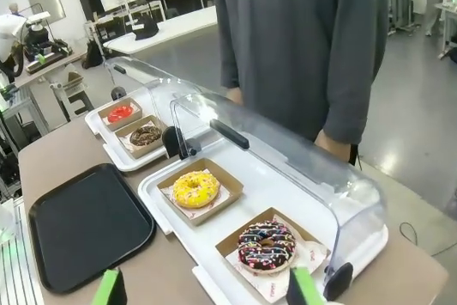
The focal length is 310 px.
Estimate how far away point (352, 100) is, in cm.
50.0
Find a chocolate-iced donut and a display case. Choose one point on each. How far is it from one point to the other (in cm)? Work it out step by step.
Chocolate-iced donut: at (267, 246), depth ≈ 45.9 cm
Display case: at (333, 204), depth ≈ 32.1 cm
Gap in the image plane ≈ 8.6 cm
Depth gap = 45.9 - 32.1 = 13.8 cm
Straight-line distance = sqrt(gap in the image plane^2 + depth gap^2) = sqrt(8.6^2 + 13.8^2) = 16.3 cm
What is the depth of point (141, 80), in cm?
72.6
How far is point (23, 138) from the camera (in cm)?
245.3
